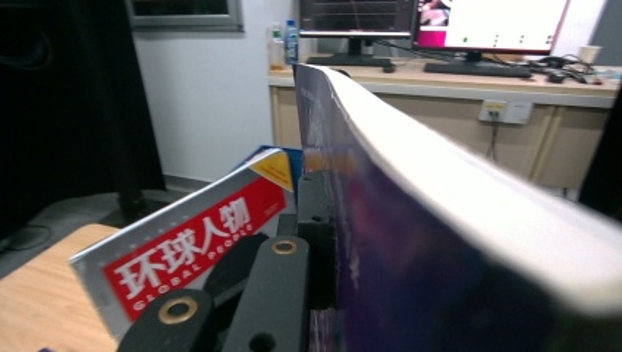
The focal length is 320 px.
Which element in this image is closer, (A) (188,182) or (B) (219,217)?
(B) (219,217)

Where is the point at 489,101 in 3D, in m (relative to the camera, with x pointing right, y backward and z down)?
(0.717, -1.267, -0.296)

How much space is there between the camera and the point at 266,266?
0.070m

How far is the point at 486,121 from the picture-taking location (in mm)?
1303

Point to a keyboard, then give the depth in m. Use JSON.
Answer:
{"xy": [477, 69], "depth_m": 1.411}

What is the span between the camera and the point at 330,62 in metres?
1.622

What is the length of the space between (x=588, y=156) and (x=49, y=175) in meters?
2.374

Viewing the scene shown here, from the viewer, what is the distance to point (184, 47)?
1.544 m

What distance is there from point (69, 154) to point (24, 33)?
555 millimetres

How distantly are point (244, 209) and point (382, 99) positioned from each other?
47.20 inches

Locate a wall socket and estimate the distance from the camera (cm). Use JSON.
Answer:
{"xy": [502, 112], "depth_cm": 127.0}

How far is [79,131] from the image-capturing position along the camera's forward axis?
1.542 m

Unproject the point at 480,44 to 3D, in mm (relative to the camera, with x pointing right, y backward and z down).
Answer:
(807, -1496, -621)

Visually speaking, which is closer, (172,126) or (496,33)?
(496,33)

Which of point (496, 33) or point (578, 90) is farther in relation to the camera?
point (496, 33)

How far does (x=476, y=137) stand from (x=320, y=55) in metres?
0.976

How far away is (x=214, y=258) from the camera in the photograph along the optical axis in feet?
0.924

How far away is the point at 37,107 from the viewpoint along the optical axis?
1.378 meters

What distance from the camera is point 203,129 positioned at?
173.5 centimetres
